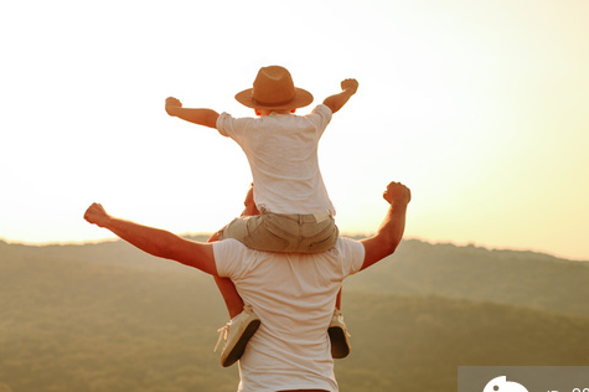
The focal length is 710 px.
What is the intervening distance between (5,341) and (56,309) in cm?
759

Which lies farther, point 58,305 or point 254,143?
point 58,305

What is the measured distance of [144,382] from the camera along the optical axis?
63.1 metres

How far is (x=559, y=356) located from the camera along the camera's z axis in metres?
69.5

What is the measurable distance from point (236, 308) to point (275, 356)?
0.31 m

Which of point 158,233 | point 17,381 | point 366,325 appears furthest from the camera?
point 366,325

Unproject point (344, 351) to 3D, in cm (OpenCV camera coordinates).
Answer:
(26, 83, 382)

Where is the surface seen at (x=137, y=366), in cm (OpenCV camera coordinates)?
(-1463, 1584, 6534)

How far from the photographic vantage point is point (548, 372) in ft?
259

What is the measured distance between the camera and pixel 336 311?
12.5ft

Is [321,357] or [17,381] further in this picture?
[17,381]

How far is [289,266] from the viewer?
354 cm

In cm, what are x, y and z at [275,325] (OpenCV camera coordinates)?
(-9, 64, 349)

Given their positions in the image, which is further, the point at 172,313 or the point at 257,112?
the point at 172,313

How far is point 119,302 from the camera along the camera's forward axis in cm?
7809

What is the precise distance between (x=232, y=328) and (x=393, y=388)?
63.5 meters

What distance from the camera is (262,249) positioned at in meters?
3.48

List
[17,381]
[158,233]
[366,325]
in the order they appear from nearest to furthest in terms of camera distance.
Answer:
[158,233]
[17,381]
[366,325]

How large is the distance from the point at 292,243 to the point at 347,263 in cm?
44

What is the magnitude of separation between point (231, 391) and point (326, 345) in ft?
198

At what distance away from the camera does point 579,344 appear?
7257 centimetres

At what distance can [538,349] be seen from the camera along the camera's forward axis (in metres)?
71.8

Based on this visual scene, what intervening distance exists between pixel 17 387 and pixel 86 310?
48.3ft
